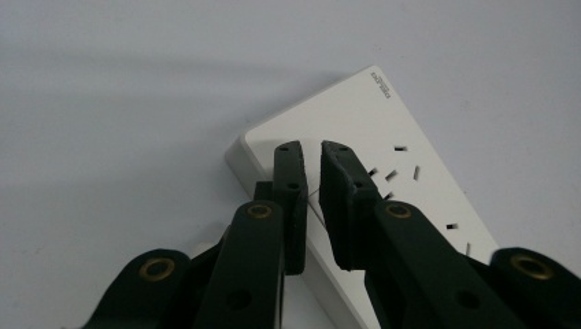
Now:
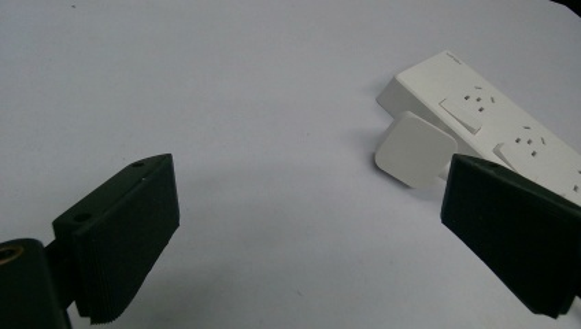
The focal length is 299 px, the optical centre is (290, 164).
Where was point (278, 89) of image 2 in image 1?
[5, 149]
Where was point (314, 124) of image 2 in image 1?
[65, 226]
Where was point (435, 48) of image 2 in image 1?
[379, 37]
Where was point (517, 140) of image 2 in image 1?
hidden
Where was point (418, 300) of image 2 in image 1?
out of view
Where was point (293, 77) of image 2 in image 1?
[57, 115]
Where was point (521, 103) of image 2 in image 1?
[480, 139]
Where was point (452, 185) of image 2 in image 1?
on the gripper
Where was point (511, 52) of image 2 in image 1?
[500, 43]
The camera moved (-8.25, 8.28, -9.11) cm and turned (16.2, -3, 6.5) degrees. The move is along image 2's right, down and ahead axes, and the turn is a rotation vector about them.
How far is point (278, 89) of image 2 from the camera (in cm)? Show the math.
In image 1: (5, 149)
Lens distortion: small
Without the rotation = (5, 149) rotated by (-16.2, 3, -6.5) degrees = (28, 265)
Disparity in x = 28 - 278 = -250 px
Pixels from centre = 28 - 290 = -262 px
Depth = (focal length · move right - pixels from centre · move ahead) / disparity = (299 · (-8.25) - (-262) · (-9.11)) / (-250) = (-2466.75 - 2386.82) / (-250) = -4853.57 / (-250) = 19.4 cm
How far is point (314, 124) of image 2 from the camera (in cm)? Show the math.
In image 1: (65, 226)
Lens distortion: small
Without the rotation = (65, 226) rotated by (-16.2, 3, -6.5) degrees = (78, 345)
Disparity in x = 78 - 314 = -236 px
Pixels from centre = 78 - 290 = -212 px
Depth = (focal length · move right - pixels from centre · move ahead) / disparity = (299 · (-8.25) - (-212) · (-9.11)) / (-236) = (-2466.75 - 1931.32) / (-236) = -4398.07 / (-236) = 18.6 cm
